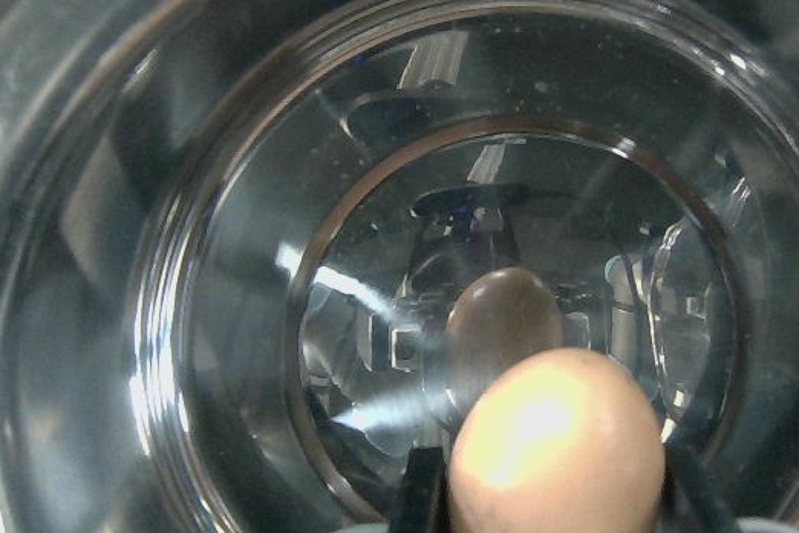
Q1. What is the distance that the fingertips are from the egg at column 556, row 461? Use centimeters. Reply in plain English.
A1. Straight-line range from the fingertips to the egg at column 556, row 461: 3.4 centimetres.

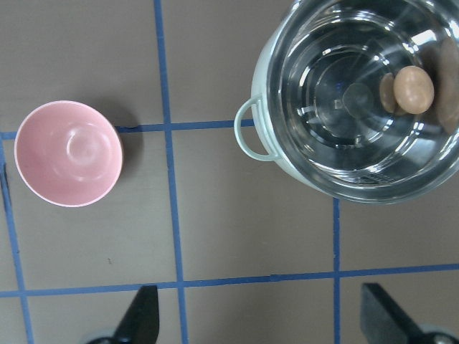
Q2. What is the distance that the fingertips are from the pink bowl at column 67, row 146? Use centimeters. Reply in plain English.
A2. Straight-line range from the fingertips to the pink bowl: 39.6 centimetres.

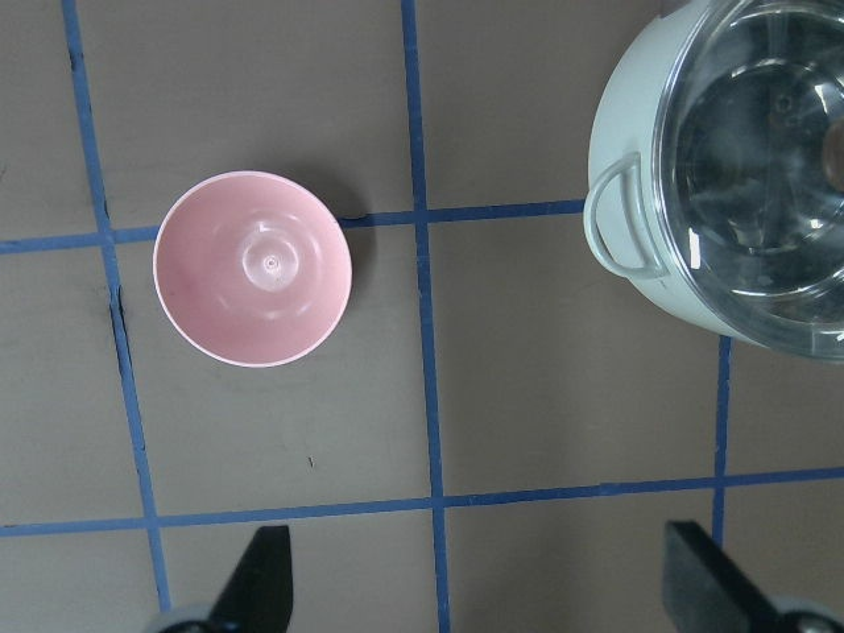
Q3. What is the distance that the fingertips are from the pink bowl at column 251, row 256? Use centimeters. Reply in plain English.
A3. Straight-line range from the fingertips to the pink bowl: 34.9 centimetres.

